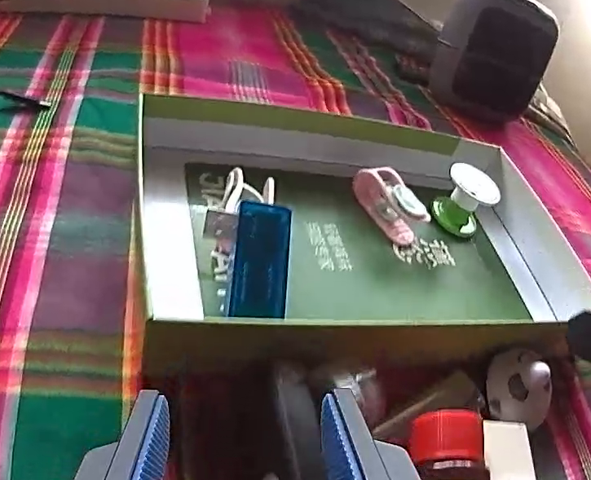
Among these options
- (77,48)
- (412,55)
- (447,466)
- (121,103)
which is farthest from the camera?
(412,55)

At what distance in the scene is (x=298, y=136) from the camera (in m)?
0.287

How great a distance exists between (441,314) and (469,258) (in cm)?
5.9

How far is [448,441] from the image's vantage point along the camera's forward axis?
15.3 centimetres

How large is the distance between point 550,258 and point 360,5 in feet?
1.265

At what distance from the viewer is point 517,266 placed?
29.9cm

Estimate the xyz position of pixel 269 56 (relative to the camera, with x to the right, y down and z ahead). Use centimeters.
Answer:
(-2.0, -16.3, 42.5)

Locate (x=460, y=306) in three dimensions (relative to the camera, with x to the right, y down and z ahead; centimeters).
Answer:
(8.7, 3.3, 25.3)

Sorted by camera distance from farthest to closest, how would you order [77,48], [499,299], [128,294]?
[77,48]
[499,299]
[128,294]

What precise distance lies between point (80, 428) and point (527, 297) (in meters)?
0.250

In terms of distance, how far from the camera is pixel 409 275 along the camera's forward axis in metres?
0.256

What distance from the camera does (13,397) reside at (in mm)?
148

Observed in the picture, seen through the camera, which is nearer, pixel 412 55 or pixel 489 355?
pixel 489 355

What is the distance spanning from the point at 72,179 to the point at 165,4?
0.264 metres

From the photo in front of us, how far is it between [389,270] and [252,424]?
0.117 meters

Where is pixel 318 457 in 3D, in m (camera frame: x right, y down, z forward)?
(0.008, 0.067, 0.145)

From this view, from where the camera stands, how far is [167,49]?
37.7 centimetres

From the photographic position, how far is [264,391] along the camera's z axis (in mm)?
162

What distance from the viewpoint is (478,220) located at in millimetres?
320

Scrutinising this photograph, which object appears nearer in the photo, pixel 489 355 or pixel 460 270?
pixel 489 355

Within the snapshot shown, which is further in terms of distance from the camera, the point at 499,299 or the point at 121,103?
the point at 121,103

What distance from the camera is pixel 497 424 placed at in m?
0.177

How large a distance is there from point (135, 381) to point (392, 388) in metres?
0.103
